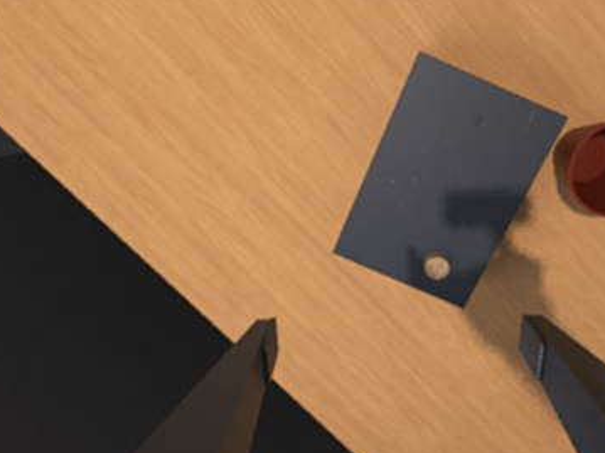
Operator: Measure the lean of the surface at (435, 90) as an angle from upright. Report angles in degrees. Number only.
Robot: 90
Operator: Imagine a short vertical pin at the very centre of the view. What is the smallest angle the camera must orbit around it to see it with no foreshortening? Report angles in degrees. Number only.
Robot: 71
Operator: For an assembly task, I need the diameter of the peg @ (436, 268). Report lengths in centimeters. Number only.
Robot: 2.1
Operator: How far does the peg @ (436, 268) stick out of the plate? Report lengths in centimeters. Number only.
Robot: 1.3
